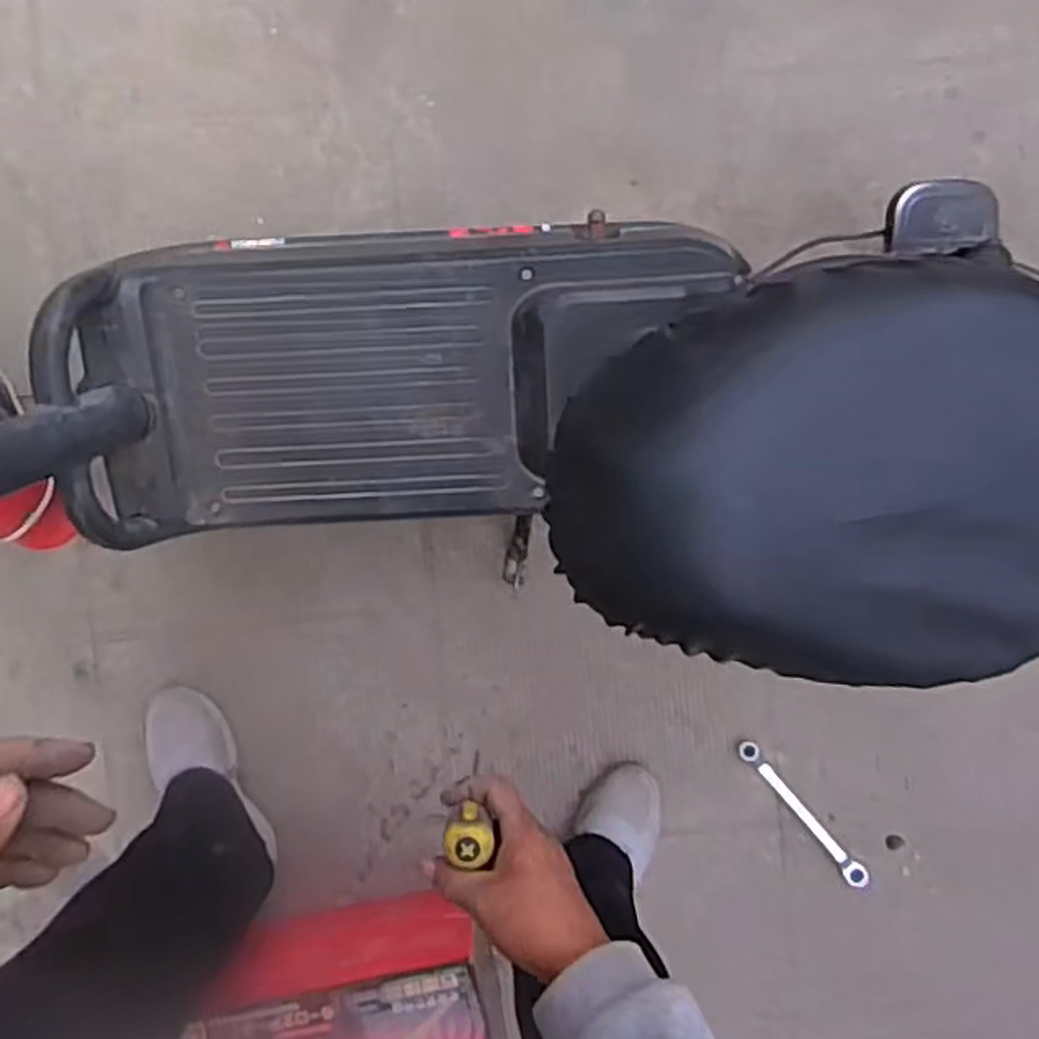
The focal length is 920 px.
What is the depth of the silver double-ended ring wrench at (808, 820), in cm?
111.8
